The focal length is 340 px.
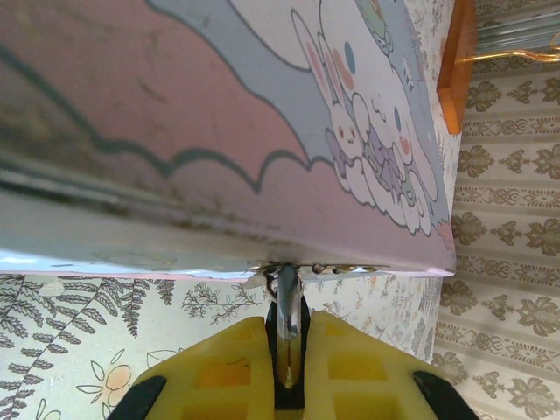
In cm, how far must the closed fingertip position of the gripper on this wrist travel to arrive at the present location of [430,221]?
5.9

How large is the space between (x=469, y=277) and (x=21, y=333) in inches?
28.55

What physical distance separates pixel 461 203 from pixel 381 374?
28.63 inches

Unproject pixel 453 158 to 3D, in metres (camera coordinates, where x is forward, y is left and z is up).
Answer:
(0.631, -0.318, 0.096)

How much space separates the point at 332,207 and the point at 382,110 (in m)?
0.048

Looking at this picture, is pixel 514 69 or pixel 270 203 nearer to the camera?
pixel 270 203

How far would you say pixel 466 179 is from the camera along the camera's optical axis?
0.704 metres

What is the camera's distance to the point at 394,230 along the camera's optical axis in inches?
3.37

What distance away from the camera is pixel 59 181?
3.2 cm

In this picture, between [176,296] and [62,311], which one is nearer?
[62,311]

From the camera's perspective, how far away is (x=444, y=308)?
0.685 metres

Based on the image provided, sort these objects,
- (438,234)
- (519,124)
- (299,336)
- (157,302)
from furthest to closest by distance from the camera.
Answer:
(519,124)
(157,302)
(438,234)
(299,336)

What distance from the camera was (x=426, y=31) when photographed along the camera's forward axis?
0.433 metres

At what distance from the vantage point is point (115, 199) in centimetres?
3.5

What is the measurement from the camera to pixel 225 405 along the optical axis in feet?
0.197

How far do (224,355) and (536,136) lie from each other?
30.67 inches

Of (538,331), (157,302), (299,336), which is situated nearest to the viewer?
(299,336)

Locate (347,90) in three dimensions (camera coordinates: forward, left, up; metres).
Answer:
(0.080, -0.015, 0.028)

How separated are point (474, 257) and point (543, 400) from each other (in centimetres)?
25.6

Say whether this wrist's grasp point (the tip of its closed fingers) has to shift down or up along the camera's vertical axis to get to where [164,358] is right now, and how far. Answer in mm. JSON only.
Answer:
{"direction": "down", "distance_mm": 34}

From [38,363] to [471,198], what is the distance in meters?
0.749

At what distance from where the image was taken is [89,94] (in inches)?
1.37

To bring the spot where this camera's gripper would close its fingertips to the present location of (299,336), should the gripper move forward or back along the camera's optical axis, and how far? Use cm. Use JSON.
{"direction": "back", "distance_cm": 2.2}

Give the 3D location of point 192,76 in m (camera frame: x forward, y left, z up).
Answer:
(0.045, 0.012, 0.018)

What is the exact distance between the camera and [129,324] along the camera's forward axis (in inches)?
5.54

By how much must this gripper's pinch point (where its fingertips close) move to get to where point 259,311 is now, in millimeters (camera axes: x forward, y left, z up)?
(114, 16, -27)

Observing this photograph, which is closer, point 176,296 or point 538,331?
point 176,296
